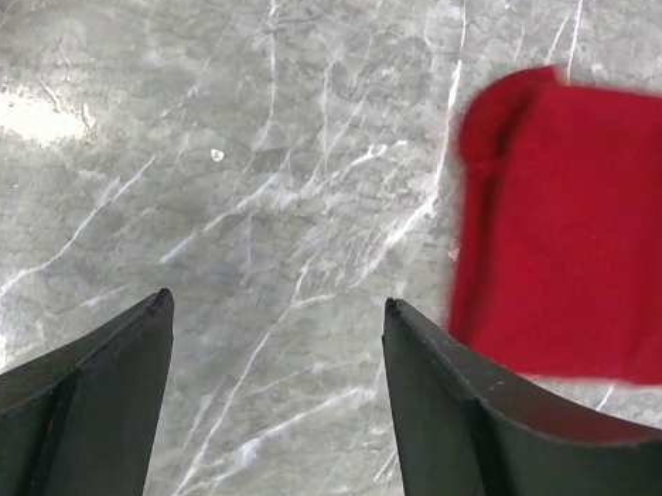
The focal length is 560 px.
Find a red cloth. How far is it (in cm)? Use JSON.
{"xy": [607, 249], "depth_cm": 41.1}
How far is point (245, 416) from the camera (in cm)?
33.6
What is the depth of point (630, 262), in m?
0.42
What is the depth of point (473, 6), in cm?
35.7
